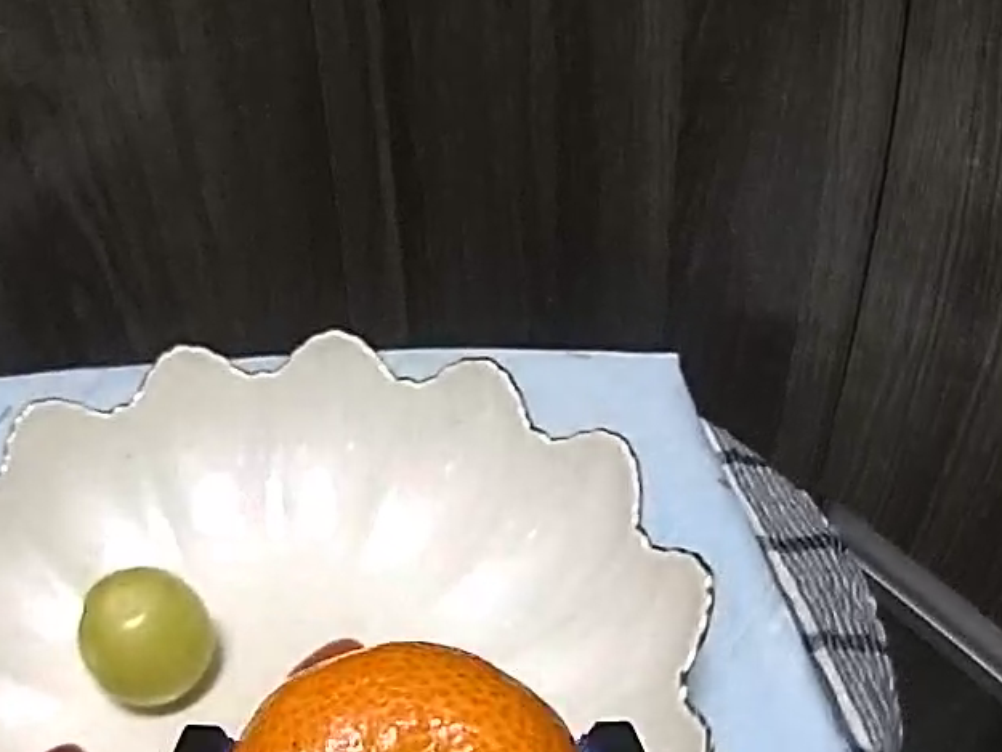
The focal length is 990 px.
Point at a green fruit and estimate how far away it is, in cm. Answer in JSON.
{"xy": [145, 627], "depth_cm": 31.7}
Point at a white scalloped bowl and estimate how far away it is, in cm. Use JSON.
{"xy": [323, 496], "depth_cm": 38.6}
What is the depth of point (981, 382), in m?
0.344
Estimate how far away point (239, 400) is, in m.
0.388
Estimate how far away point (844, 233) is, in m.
0.375
